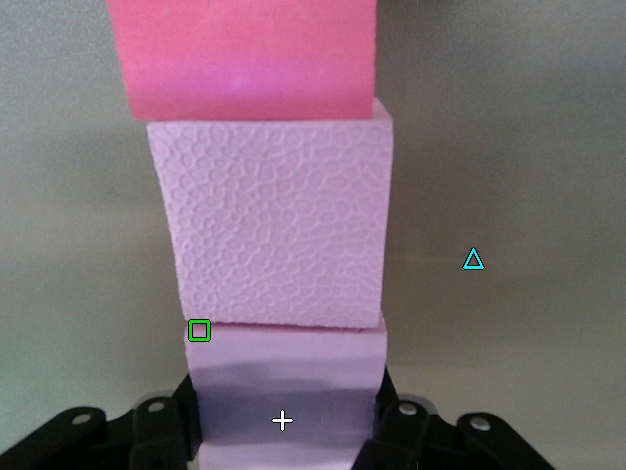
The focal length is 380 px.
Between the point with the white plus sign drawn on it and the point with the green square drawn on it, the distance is 4.3 cm.
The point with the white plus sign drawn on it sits 12.9 cm from the camera.
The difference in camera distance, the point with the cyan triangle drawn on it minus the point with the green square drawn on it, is 4.9 cm.
